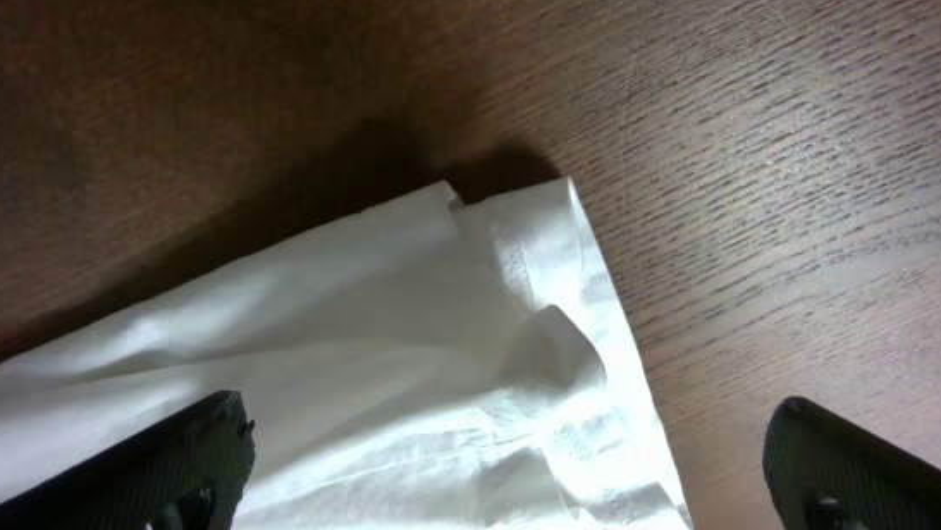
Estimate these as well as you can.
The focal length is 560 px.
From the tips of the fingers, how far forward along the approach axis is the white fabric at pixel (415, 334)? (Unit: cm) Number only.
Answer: 4.6
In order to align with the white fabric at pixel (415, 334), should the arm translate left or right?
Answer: left
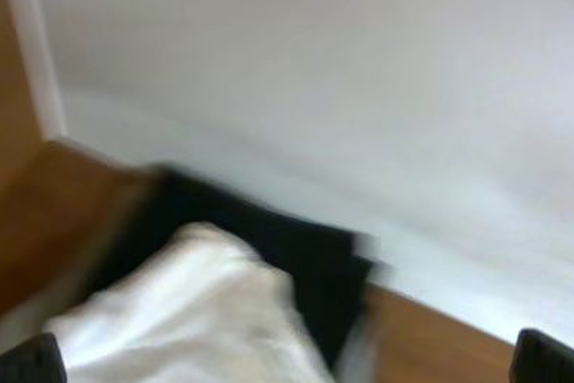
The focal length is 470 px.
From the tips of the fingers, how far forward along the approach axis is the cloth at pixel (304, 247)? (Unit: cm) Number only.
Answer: 32.7
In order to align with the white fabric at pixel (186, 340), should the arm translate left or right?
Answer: left
